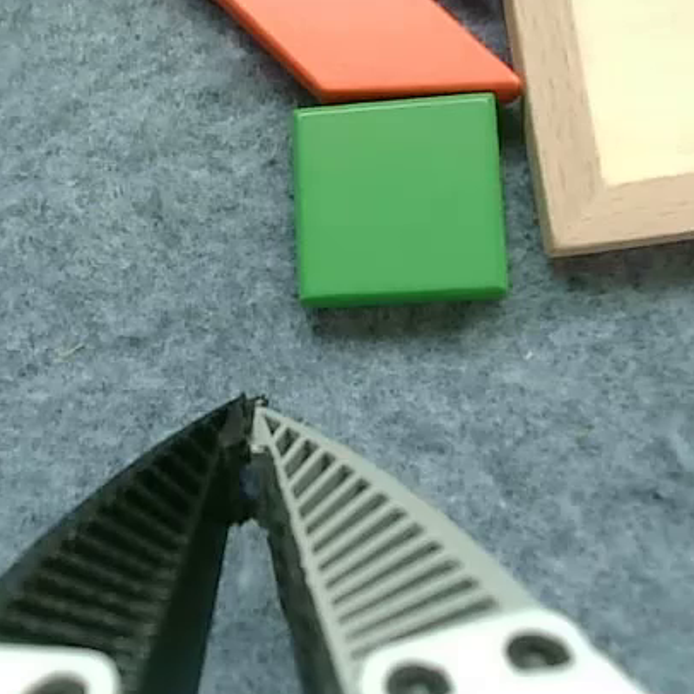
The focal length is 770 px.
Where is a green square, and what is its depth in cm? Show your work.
Pixel: (399, 192)
Opposite edges: (295, 205), (502, 195)
Size in the image = √((502 − 295)² + (205 − 195)²) = 207 px
Physical size ≈ 3.4 cm
Depth = focal length × physical size / size in the image = 770 × 3.4 / 207 = 12.6 cm
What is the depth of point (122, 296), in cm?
14.6
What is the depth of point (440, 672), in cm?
7.0
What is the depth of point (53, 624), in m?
0.081
